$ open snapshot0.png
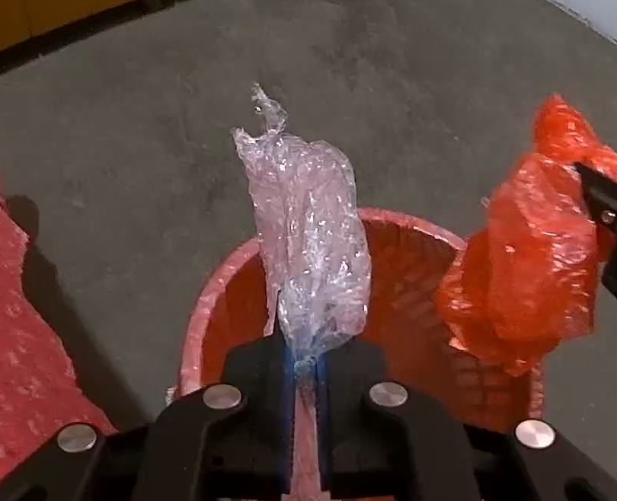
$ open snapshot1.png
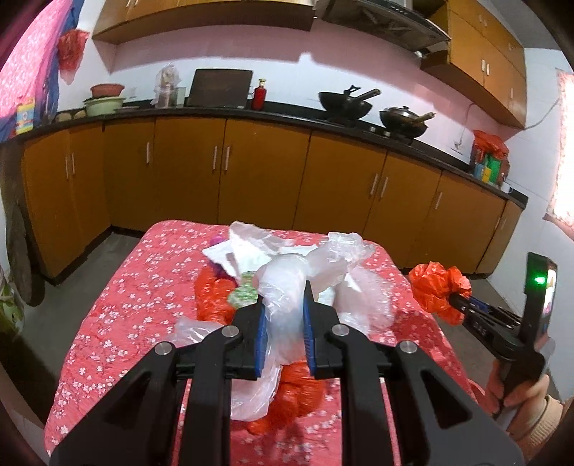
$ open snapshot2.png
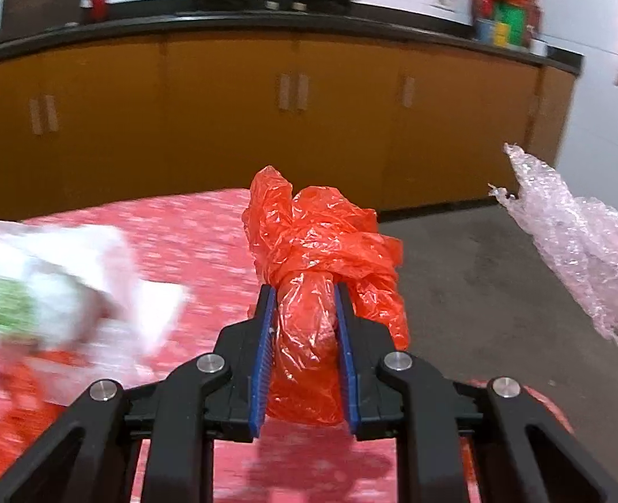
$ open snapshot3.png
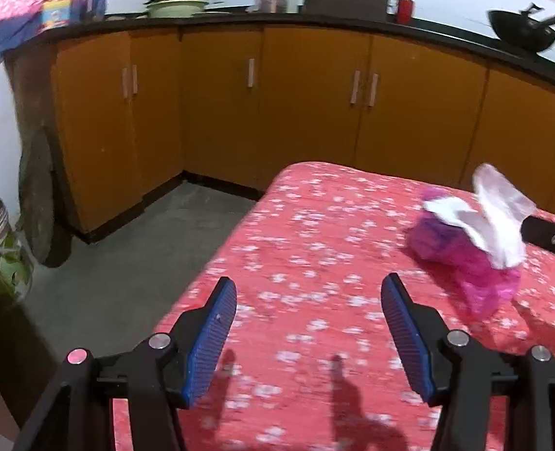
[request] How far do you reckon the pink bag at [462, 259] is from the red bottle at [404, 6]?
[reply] approximately 52.7 inches
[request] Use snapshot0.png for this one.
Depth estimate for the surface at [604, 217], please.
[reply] approximately 5.9 inches
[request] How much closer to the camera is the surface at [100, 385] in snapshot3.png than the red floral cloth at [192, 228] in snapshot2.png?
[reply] 14.8 inches
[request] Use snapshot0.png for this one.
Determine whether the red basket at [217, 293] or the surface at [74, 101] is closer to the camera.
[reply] the red basket at [217, 293]
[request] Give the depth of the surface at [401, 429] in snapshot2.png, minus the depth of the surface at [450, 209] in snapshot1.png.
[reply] -39.7 inches
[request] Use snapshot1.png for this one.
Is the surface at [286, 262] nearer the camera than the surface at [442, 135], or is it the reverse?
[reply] the surface at [286, 262]
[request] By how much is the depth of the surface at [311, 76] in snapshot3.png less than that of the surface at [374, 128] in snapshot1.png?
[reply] 6.3 inches
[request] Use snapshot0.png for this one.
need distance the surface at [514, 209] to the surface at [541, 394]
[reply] approximately 9.8 inches
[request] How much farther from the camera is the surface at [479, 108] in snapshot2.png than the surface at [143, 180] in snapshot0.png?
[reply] 19.0 inches
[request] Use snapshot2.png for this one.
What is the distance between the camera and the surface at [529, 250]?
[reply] approximately 53.0 inches
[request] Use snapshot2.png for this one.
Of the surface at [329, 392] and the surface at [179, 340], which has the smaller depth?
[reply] the surface at [329, 392]
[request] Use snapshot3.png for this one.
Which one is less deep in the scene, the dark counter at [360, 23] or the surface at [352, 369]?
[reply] the surface at [352, 369]
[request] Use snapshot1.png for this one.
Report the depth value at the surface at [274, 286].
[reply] approximately 4.5 inches
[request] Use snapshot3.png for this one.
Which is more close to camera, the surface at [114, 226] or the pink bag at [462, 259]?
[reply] the pink bag at [462, 259]
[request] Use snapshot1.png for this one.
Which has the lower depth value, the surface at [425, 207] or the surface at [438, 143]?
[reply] the surface at [425, 207]
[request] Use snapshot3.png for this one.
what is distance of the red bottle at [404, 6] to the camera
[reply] approximately 39.0 inches
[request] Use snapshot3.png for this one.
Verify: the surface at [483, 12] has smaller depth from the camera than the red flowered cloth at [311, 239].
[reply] no
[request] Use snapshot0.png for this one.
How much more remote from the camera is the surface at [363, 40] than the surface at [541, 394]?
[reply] approximately 28.6 inches
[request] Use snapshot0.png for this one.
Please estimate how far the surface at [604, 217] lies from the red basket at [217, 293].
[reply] approximately 10.9 inches
